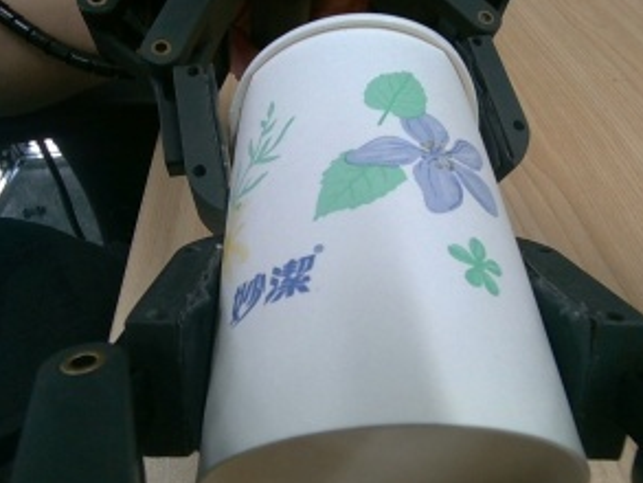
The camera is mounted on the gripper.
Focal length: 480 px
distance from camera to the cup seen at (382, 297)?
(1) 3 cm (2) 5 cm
(2)
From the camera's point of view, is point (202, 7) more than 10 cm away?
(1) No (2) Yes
(2)
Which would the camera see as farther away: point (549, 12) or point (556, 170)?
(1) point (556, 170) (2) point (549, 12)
(2)
